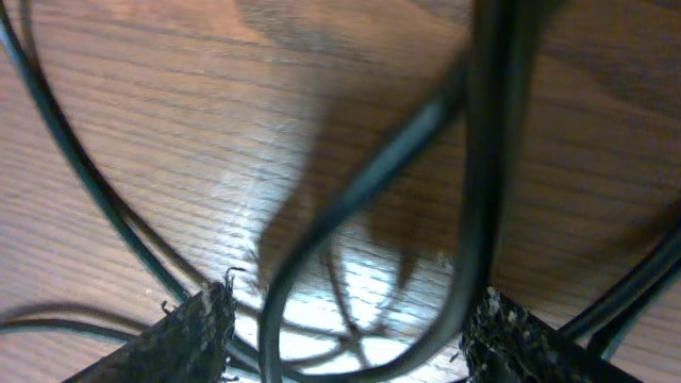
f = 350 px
For this image, determine the depth of point 497,301.
Answer: 79 mm or so.
Which of these two is further from the camera: point 186,230, point 358,84?
Answer: Point 186,230 sits farther back.
What's the distance between point 110,188 and point 186,230?
Answer: Around 32 mm, point to point.
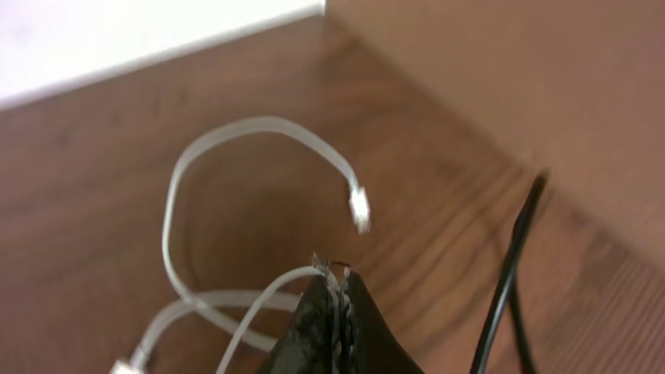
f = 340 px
For this image, determine the depth of point 27,56.
Answer: 235 mm or so.
Which of these two is further from the camera: point 249,324, point 583,131?
Answer: Point 583,131 sits farther back.
What's the distance between point 249,324 and point 27,56?
Answer: Around 243 mm, point to point.
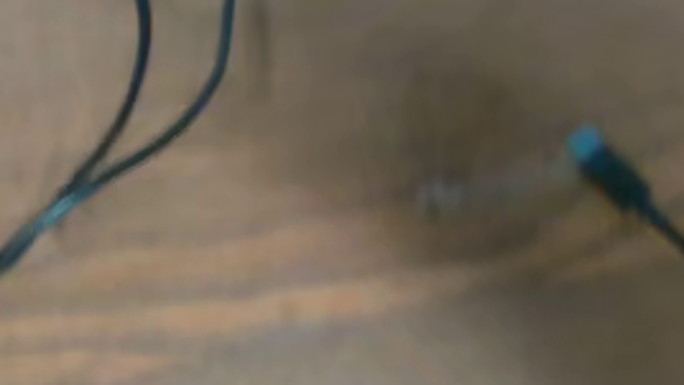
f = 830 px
For this image, determine the depth of point 284,197.
Answer: 346 mm or so.
What's the distance between point 284,197 and point 80,26?
Answer: Around 131 mm, point to point.
